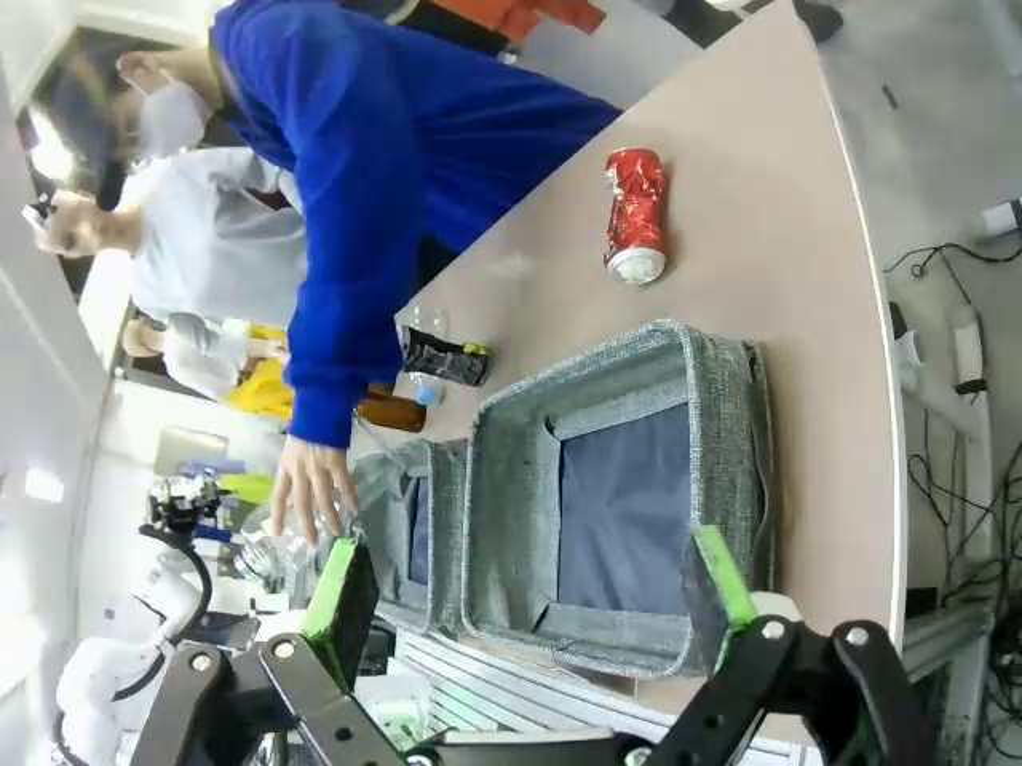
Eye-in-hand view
How wide is the red can at pixel (636,176), so I know how far to open the claw?
4.6 centimetres
From this vantage point, how far off is the red can at pixel (636,176)?
49.5 centimetres
